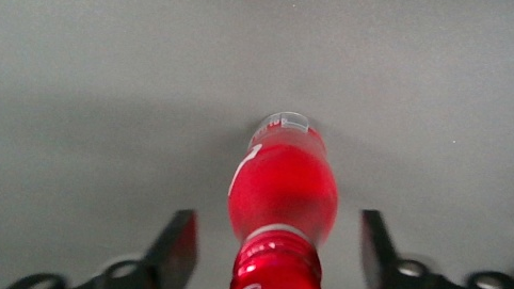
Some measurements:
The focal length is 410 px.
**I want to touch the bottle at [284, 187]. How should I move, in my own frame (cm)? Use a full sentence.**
My fingers reach the bottle once I move 0.3 centimeters to the right, 0.8 centimeters up and 1.9 centimeters forward.

